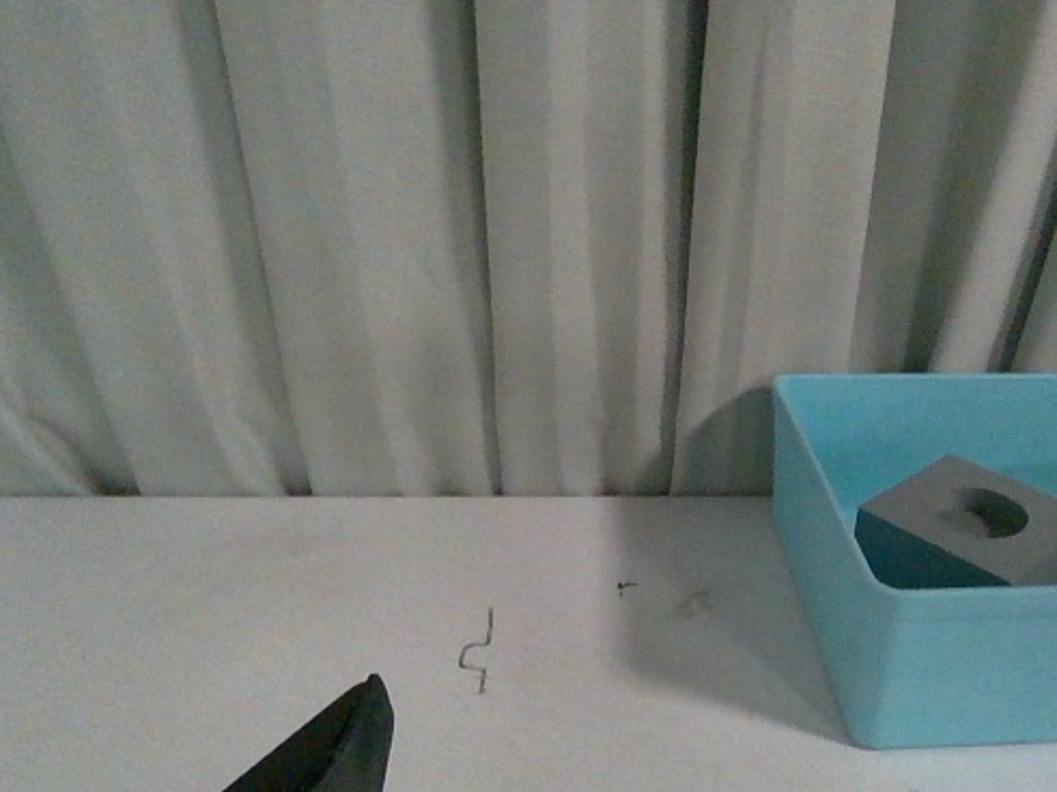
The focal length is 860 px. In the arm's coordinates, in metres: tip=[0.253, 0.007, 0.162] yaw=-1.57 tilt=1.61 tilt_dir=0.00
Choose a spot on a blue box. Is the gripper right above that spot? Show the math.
Blue box: at (1036, 648)
Where the gripper would land: below the image
Offset right in the image ~ 0.173 m
Offset up in the image ~ 0.229 m
Image right, in the arm's axes = (cos(yaw), sin(yaw)) = (cos(-1.57), sin(-1.57)) = (0.001, -1.000)
Image up, in the arm's axes = (-sin(yaw), cos(yaw)) = (1.000, 0.001)
Move = offset right * image right + offset up * image up = 0.173 * (0.001, -1.000) + 0.229 * (1.000, 0.001) = (0.229, -0.173) m
Target = tip + move = (0.253, 0.007) + (0.229, -0.173) = (0.482, -0.166) m
Length of the move = sqrt(0.229**2 + (-0.173)**2) = 0.287 m
Lined up (within 0.02 m)? 0.287 >= 0.02, so no
